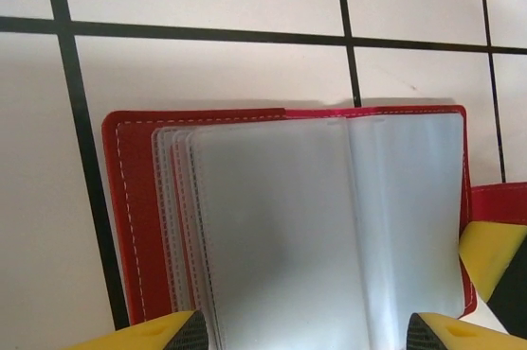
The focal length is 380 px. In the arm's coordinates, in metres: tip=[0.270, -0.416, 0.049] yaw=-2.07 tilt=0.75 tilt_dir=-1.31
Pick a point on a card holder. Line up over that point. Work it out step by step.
Card holder: at (134, 230)
Going straight down, the gripper lands at: (257, 304)
Error right in the image ≈ -0.034 m
Error up in the image ≈ 0.025 m
Image right, in the arm's axes = (cos(yaw), sin(yaw)) = (cos(-2.07), sin(-2.07)) = (-0.479, -0.878)
Image up, in the arm's axes = (-sin(yaw), cos(yaw)) = (0.878, -0.479)
Move = error right · image right + error up · image up = -0.034 · (-0.479, -0.878) + 0.025 · (0.878, -0.479) = (0.038, 0.018) m
Target = tip + move = (0.270, -0.416) + (0.038, 0.018) = (0.308, -0.398) m
Distance to move = √(0.038² + 0.018²) = 0.042 m
Lined up to begin with (within 0.02 m)? 0.042 ≥ 0.02, so no
